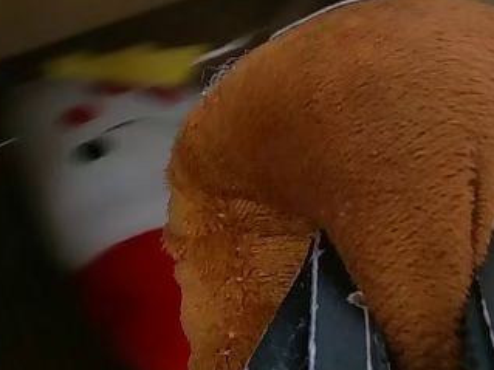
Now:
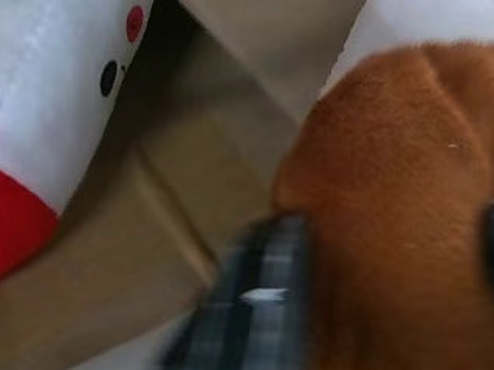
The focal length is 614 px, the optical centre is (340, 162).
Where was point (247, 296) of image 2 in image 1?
on the gripper
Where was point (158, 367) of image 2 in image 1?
on the gripper
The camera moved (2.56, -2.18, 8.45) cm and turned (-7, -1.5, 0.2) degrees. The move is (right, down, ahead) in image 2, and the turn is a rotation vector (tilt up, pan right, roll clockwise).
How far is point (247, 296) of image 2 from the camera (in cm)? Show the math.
Same point in image 1: it moves with the camera, so can't triangulate
Depth ≈ 7.7 cm
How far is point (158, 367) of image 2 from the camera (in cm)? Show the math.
Same point in image 1: it moves with the camera, so can't triangulate
Depth ≈ 6.6 cm
